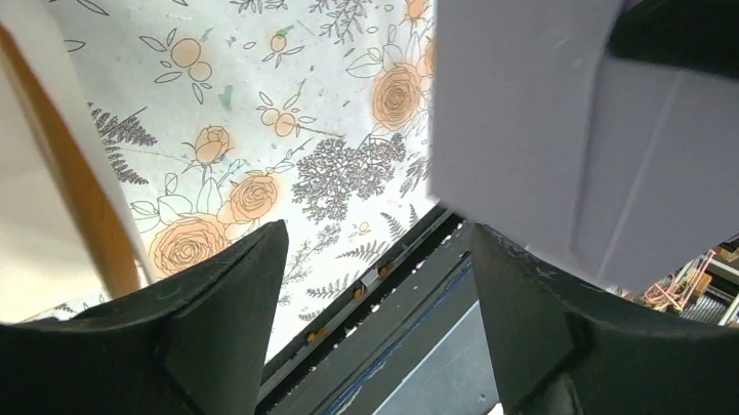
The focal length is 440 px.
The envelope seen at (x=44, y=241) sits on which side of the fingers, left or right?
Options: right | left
left
